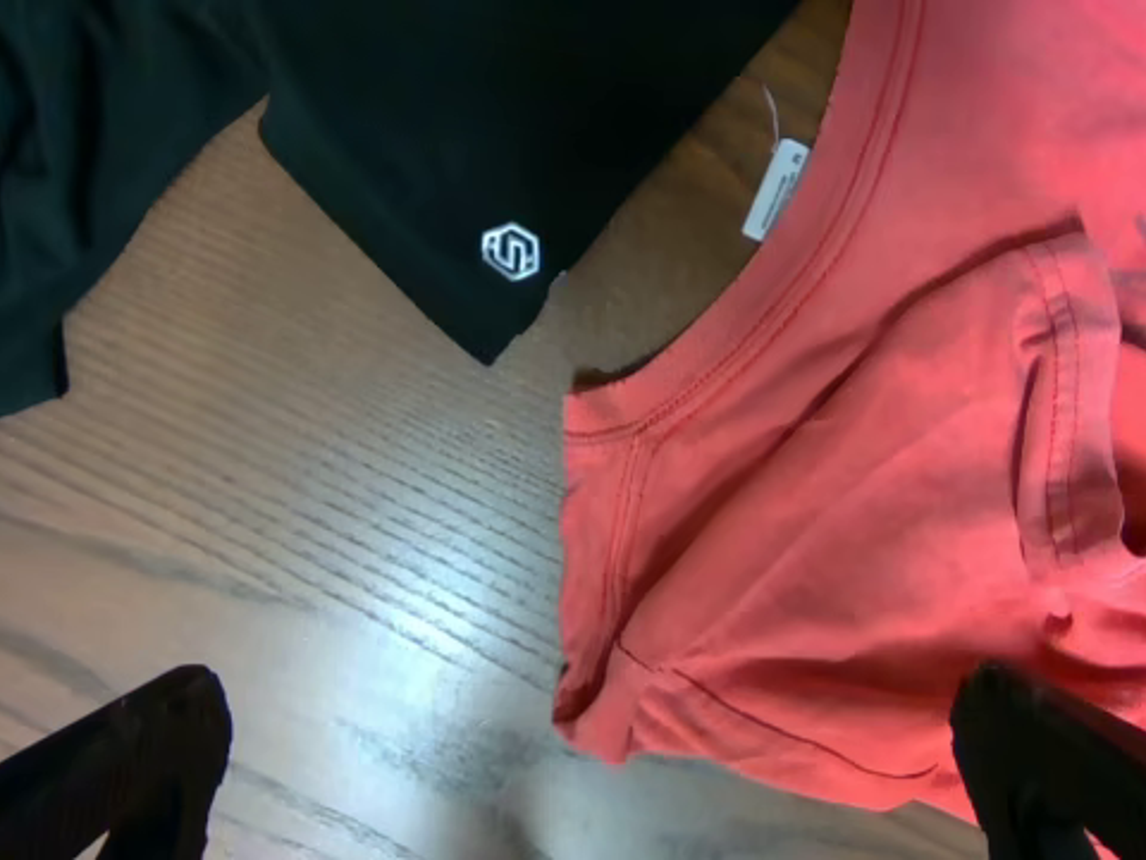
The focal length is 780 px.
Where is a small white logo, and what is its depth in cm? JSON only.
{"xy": [509, 247], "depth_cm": 23.9}
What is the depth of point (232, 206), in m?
0.246
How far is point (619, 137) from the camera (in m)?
0.239
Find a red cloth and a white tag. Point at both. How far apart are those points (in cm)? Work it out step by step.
Red cloth: at (977, 450), depth ≈ 25.0 cm
White tag: at (774, 192), depth ≈ 24.7 cm
Gap across the image ≈ 10.6 cm
Depth gap = 25.0 − 24.7 = 0.3 cm
Distance = √(gap across the image² + depth gap²) = √(10.6² + 0.3²) = 10.6 cm
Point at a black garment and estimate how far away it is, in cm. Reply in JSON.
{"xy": [473, 118], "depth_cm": 23.3}
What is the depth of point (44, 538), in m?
0.261
